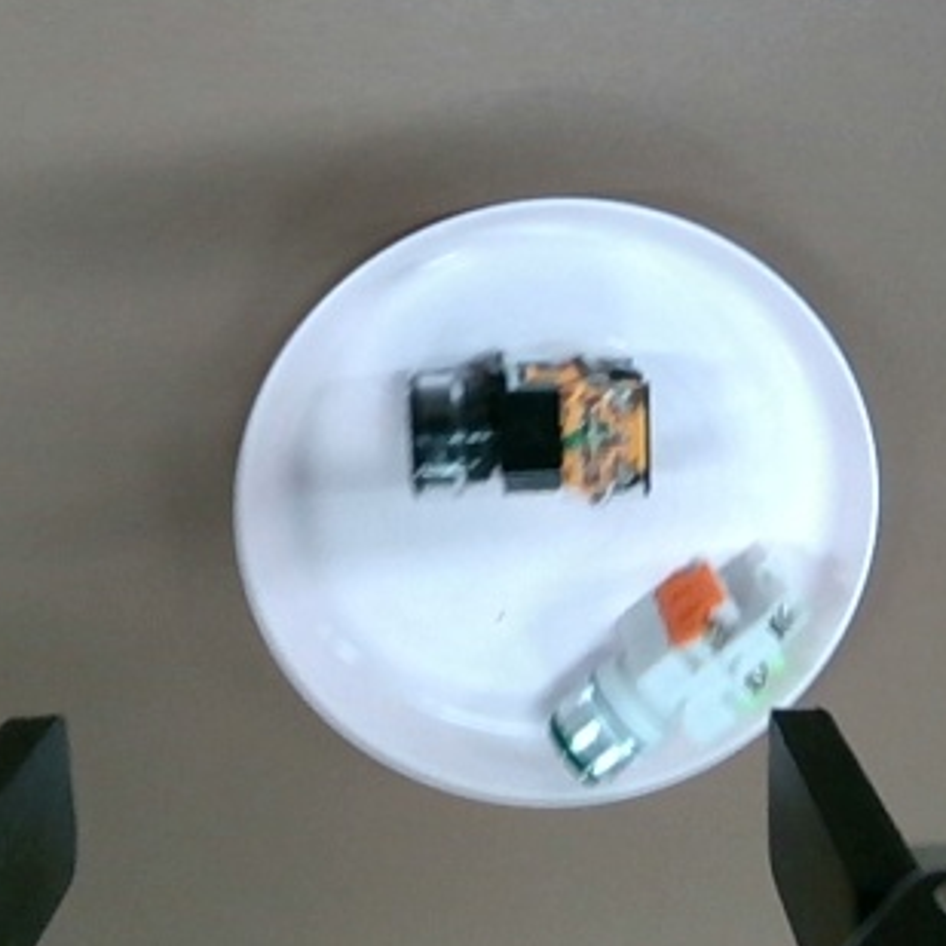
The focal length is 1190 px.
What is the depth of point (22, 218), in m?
0.34
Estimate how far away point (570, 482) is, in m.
0.33
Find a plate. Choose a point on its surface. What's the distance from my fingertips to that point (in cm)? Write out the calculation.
Where the fingertips would meet: at (418, 732), depth ~ 16.4 cm
Plate: at (433, 619), depth ~ 36.2 cm
Ahead = object depth - fingertip depth = 36.2 - 16.4 = 19.8 cm
Right of the fingertips ~ -0.9 cm
Down from the fingertips ~ 3.7 cm
Total distance = sqrt(ahead**2 + right**2 + down**2) = sqrt(19.8**2 + (-0.9)**2 + 3.7**2) = 20.2 cm
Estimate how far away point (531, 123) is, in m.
0.34
